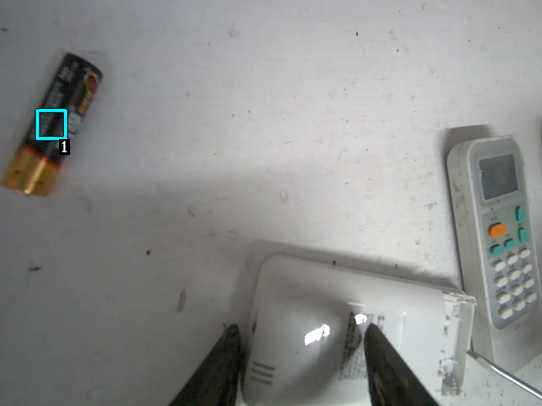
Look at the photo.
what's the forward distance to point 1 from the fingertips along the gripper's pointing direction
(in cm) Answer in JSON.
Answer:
{"result_cm": 1.3}
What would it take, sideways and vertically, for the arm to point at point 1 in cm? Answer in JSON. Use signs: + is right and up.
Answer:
{"right_cm": -7.5, "up_cm": 7.5}
